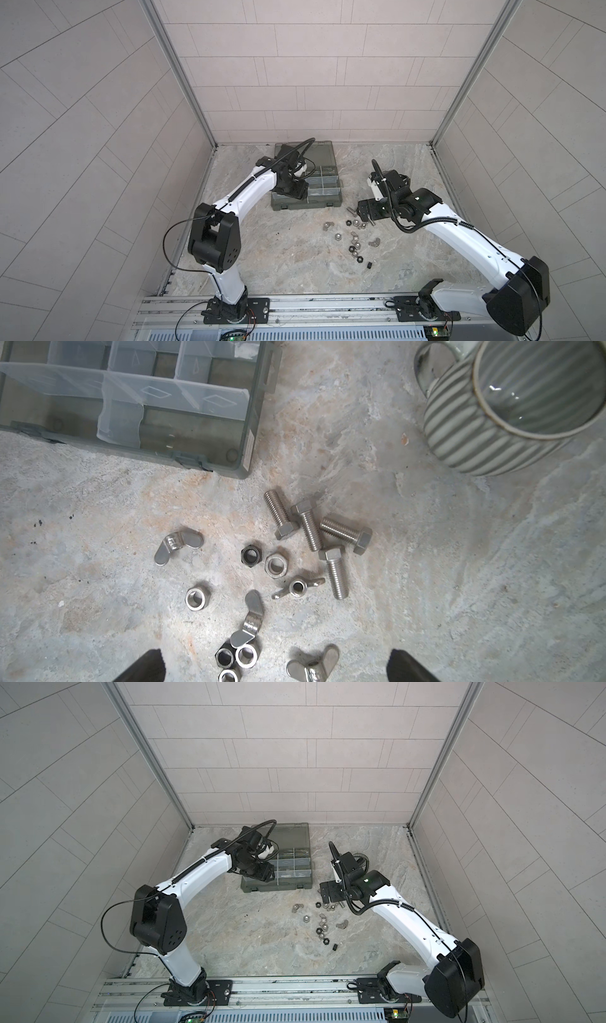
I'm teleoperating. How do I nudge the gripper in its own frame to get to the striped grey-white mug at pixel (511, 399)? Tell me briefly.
221 millimeters to the right, 94 millimeters up and 176 millimeters forward in the hand's frame.
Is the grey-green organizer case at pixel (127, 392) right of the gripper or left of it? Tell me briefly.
The answer is left.
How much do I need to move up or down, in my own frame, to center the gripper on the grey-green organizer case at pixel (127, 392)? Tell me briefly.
102 millimeters up in the tool frame.
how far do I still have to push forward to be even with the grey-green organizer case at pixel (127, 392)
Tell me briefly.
Approx. 228 millimeters.
